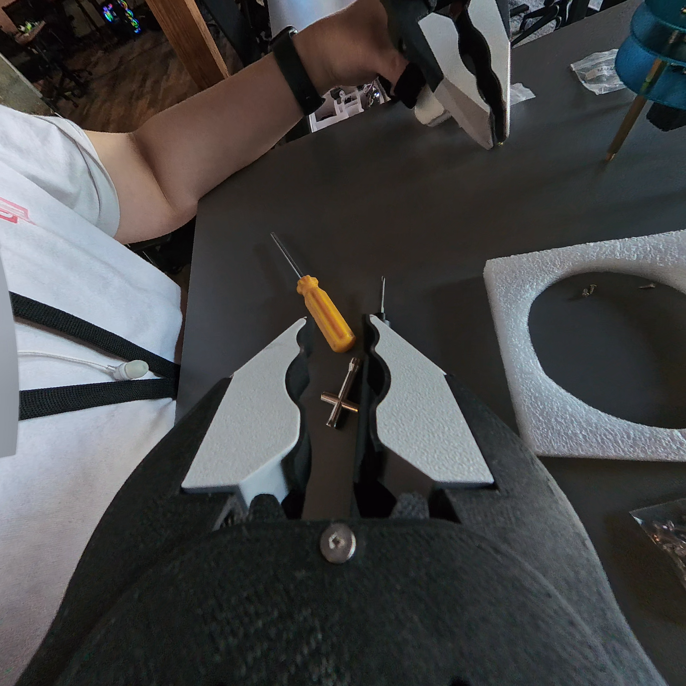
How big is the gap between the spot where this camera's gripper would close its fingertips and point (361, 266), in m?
0.090

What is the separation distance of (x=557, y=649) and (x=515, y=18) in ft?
12.095

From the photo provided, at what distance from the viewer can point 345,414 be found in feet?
0.591

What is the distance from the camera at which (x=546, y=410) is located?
141mm

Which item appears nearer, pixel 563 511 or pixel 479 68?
pixel 563 511

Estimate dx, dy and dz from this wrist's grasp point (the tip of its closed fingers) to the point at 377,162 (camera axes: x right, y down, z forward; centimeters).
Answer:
(3.5, -16.0, 12.4)

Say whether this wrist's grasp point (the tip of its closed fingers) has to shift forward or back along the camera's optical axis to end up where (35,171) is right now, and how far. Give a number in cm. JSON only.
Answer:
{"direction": "forward", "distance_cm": 7.9}

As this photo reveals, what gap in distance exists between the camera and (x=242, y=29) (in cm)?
185.6

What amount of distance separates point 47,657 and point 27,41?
6.946 meters

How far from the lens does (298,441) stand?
73 mm

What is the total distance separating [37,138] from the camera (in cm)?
24.2

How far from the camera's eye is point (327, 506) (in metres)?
0.161

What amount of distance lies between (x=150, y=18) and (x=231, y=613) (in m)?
7.026

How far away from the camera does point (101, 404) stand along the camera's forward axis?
0.584ft

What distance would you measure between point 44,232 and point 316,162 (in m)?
0.236

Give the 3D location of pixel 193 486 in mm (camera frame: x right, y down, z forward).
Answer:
(-33, 31, 63)

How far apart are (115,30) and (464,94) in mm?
7128

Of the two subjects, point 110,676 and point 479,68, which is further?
point 479,68

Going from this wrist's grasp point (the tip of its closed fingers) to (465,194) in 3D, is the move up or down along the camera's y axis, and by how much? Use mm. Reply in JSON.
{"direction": "up", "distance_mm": 106}

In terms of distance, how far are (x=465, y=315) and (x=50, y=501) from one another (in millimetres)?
248

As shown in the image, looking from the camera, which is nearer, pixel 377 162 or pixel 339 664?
pixel 339 664

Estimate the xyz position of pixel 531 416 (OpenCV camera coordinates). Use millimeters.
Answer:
(93, 36, 142)

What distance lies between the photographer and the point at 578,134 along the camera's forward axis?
0.225 metres

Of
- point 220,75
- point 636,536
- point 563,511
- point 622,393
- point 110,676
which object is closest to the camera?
point 110,676

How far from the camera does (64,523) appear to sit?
144mm

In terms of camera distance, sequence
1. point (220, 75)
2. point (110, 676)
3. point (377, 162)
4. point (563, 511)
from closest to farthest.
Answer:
1. point (110, 676)
2. point (563, 511)
3. point (377, 162)
4. point (220, 75)

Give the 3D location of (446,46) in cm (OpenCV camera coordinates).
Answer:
(7.6, -21.9, 21.3)
